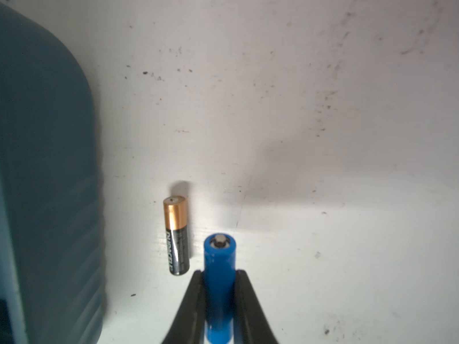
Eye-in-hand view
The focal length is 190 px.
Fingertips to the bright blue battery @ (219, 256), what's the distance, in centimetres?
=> 2.5
